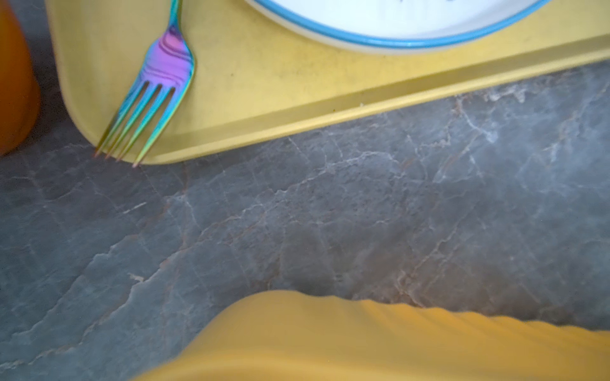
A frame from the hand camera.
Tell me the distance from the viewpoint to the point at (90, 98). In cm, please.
Roughly 9.2 cm.
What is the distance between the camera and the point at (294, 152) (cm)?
Looks like 10.3 cm.
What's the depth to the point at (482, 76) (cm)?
Approximately 10.0 cm.
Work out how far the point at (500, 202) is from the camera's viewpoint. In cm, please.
10.6 cm from the camera.
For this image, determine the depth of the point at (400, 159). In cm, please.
Around 10.5 cm.
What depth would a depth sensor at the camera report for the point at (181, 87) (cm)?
Close to 9.7 cm.
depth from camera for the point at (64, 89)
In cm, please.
Maybe 8.7 cm.
